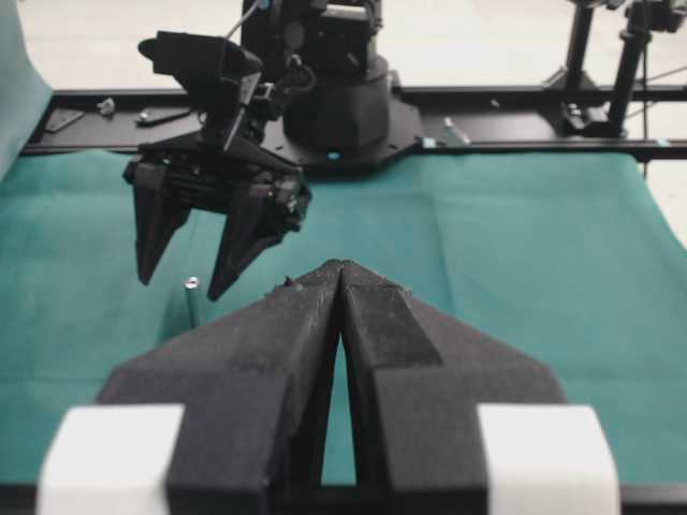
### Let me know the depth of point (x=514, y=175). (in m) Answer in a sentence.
Point (x=514, y=175) sits about 0.679 m away.

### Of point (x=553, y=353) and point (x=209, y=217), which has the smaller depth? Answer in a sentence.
Point (x=553, y=353) is nearer.

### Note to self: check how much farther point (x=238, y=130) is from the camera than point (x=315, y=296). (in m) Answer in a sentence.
Point (x=238, y=130) is farther by 0.343 m.

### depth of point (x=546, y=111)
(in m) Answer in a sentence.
It's 0.805 m away.

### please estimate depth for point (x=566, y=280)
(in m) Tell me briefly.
0.550 m or so.

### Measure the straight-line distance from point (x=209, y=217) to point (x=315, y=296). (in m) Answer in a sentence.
It's about 0.547 m.

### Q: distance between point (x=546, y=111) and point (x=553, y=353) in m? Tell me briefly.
Around 0.409 m.

